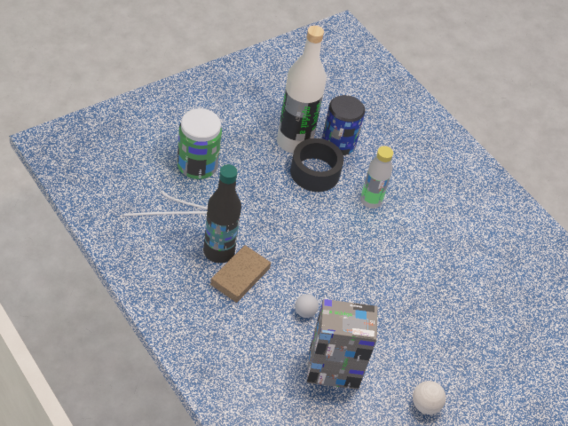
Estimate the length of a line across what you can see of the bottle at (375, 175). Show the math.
Actual size ≈ 4.4 cm
Edge pixels: (366, 173), (388, 180)
Size in the image = √((388 - 366)² + (180 - 173)²) = 23 px
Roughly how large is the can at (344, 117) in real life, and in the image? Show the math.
Actual size ≈ 10.4 cm
Edge pixels: (337, 146), (350, 96)
Size in the image = √((350 - 337)² + (146 - 96)²) = 52 px
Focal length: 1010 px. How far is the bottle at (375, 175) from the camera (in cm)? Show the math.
Distance = focal length × actual size / size in the image = 1010 × 4.4 / 23 = 193.2 cm
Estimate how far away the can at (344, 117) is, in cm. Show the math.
Distance = focal length × actual size / size in the image = 1010 × 10.4 / 52 = 202.0 cm
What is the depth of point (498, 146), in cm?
343.5
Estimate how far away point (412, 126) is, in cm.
217.7
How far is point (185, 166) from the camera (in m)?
1.99
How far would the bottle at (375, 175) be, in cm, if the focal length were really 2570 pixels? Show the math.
Distance = focal length × actual size / size in the image = 2570 × 4.4 / 23 = 491.7 cm
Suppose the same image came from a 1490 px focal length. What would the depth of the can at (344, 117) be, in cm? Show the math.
Distance = focal length × actual size / size in the image = 1490 × 10.4 / 52 = 298.0 cm
